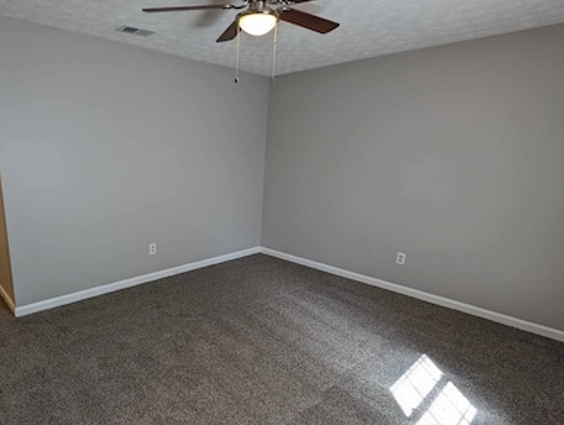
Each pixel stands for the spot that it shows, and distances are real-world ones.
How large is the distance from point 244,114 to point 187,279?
2.18 metres

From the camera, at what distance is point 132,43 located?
3.23 meters

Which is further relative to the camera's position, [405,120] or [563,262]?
[405,120]

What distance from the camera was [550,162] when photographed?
335 centimetres

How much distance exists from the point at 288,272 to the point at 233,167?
4.90 feet

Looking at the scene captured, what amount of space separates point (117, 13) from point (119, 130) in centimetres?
110

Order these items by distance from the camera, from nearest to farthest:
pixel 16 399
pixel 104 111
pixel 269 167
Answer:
pixel 16 399
pixel 104 111
pixel 269 167

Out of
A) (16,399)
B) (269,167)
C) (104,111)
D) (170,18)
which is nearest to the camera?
(16,399)

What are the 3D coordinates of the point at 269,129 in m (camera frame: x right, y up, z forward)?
(-0.23, 1.09, 4.97)

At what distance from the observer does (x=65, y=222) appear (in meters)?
3.01

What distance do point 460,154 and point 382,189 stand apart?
77 centimetres

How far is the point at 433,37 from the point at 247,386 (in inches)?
123

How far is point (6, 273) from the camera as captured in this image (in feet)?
9.33

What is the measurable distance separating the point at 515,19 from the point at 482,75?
532mm

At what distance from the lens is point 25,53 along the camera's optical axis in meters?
2.57

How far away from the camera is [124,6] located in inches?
93.8

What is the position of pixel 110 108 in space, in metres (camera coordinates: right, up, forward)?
(-1.63, 0.97, 3.21)

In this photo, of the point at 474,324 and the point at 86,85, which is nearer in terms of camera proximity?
the point at 86,85

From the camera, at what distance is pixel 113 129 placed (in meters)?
3.26

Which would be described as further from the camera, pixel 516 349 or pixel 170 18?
pixel 516 349

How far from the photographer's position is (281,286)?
13.3ft

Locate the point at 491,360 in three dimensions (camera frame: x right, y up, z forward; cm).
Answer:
(148, -110, 299)

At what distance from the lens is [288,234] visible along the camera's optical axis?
4.98 metres
